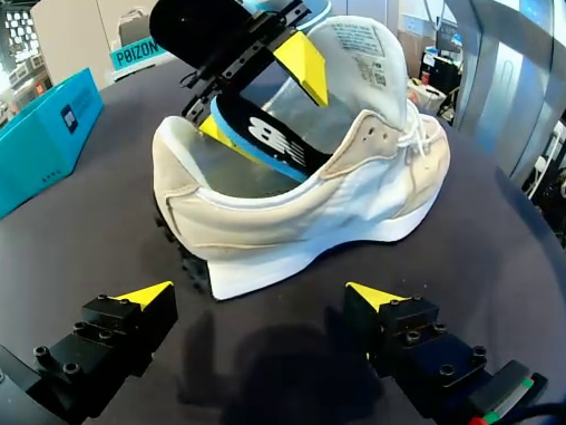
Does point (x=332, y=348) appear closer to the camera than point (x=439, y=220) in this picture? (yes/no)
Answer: Yes.
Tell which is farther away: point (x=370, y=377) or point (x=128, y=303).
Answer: point (x=370, y=377)
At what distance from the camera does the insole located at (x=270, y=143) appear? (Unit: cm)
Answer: 11.9
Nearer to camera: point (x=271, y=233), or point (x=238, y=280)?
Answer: point (x=271, y=233)
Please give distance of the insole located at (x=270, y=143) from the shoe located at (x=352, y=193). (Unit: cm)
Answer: 5.3
